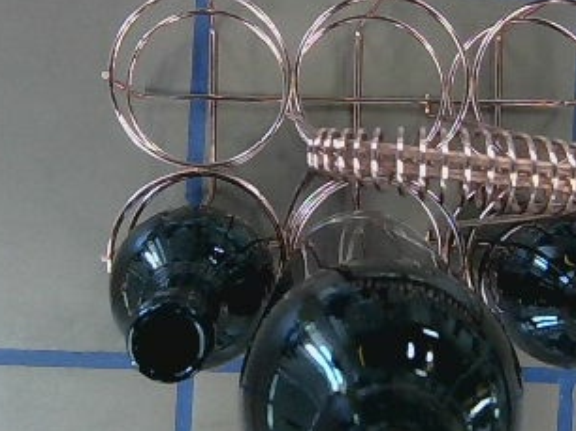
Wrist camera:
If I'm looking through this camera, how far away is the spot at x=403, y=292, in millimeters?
Depth: 209 millimeters.
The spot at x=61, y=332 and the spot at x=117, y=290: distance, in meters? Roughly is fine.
Roughly 0.18 meters in a straight line.
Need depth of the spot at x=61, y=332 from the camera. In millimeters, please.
536 millimeters from the camera.
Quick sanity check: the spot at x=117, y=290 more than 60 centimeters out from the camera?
no
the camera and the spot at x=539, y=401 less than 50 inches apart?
yes
